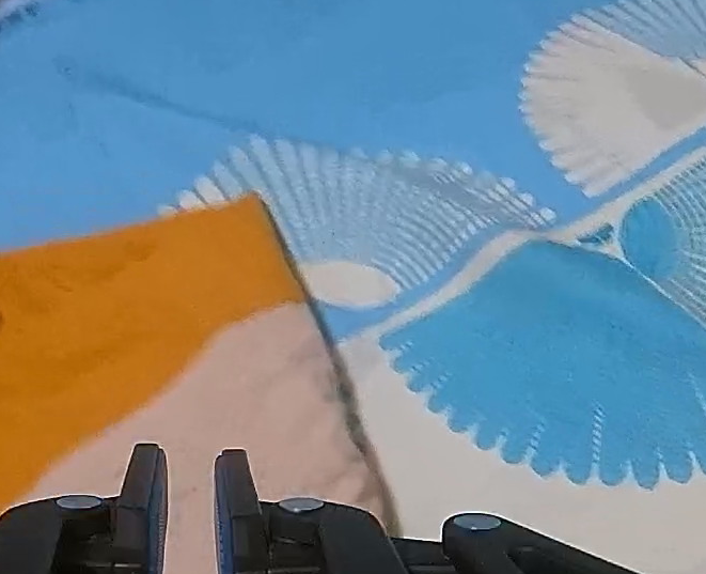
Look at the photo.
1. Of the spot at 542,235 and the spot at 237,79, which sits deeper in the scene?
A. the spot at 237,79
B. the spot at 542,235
A. the spot at 237,79
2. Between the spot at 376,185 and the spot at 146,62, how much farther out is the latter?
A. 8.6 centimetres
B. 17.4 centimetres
B. 17.4 centimetres
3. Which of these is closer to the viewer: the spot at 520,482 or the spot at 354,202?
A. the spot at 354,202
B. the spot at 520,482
B. the spot at 520,482
